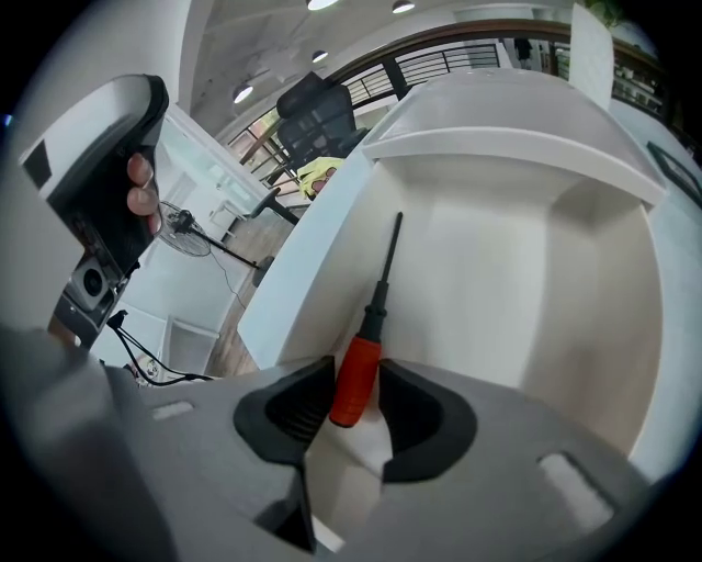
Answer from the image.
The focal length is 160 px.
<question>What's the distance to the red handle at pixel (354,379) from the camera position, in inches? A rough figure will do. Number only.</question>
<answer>4</answer>
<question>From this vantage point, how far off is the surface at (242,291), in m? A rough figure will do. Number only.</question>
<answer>1.86</answer>
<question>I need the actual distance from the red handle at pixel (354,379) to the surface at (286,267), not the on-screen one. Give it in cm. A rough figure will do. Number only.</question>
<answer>19</answer>
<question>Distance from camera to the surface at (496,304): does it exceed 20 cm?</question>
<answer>no</answer>
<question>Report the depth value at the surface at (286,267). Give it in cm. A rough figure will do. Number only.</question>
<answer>24</answer>
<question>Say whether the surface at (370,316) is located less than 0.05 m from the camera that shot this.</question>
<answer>no</answer>
